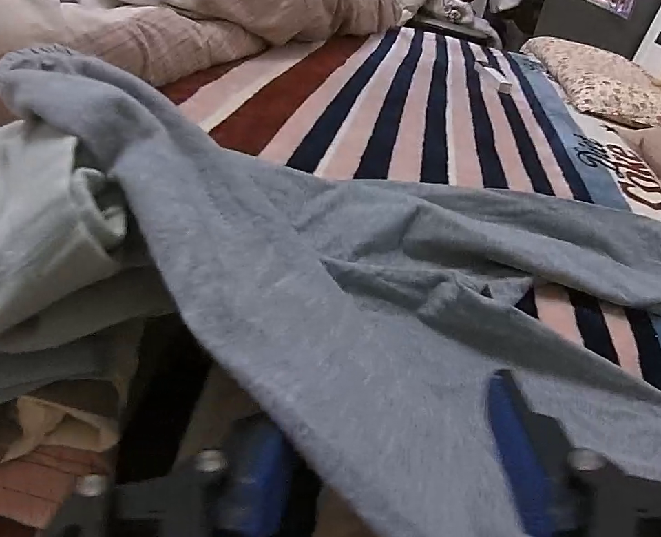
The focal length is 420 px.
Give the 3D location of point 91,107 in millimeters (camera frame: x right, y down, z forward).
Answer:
(-90, -58, 129)

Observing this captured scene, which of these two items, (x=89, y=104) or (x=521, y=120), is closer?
(x=89, y=104)

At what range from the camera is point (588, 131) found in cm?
67.4

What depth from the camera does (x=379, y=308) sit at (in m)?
0.28

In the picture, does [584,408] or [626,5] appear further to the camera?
[626,5]

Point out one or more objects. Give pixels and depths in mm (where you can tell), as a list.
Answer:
- striped bedspread (401, 102): 624 mm
- grey-blue pants (332, 288)
- rumpled beige duvet (160, 5): 520 mm

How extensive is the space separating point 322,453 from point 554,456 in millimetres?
57

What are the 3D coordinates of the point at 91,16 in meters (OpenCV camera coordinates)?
(-0.312, -0.305, 0.394)

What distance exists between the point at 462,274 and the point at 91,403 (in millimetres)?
258

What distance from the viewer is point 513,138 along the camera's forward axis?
1.906ft

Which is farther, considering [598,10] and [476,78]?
[598,10]

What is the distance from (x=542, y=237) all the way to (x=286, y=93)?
417mm

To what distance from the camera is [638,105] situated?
722mm

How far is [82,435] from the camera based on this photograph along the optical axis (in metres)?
0.16

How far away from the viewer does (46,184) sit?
110 millimetres

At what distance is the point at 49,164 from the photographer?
0.11 metres

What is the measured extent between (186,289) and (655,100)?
3.556ft

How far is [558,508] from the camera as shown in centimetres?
5.9
